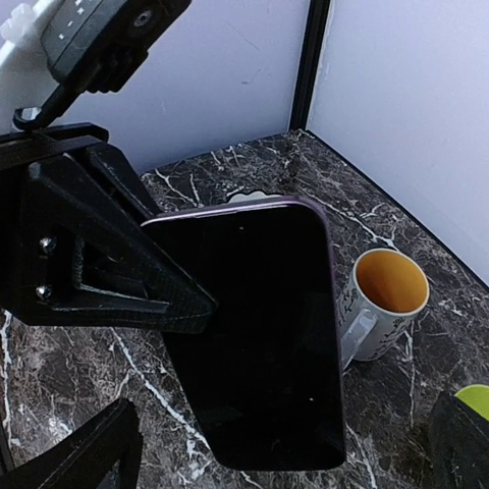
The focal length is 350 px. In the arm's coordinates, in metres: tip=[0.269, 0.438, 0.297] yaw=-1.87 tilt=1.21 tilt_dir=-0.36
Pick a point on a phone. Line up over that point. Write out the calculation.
Phone: pixel (261, 376)
Spot straight below the gripper: (258, 461)
Error right in the image ≈ -0.005 m
Error up in the image ≈ 0.027 m
Image right, in the arm's axes = (cos(yaw), sin(yaw)) = (cos(-1.87), sin(-1.87)) = (-0.295, -0.956)
Image up, in the arm's axes = (-sin(yaw), cos(yaw)) = (0.956, -0.295)
Move = error right * image right + error up * image up = -0.005 * (-0.295, -0.956) + 0.027 * (0.956, -0.295) = (0.027, -0.003) m
New position = tip + move = (0.269, 0.438) + (0.027, -0.003) = (0.296, 0.435) m
Distance to move = sqrt(0.027^2 + (-0.003)^2) = 0.027 m
Already lined up (within 0.02 m)? 0.027 >= 0.02, so no
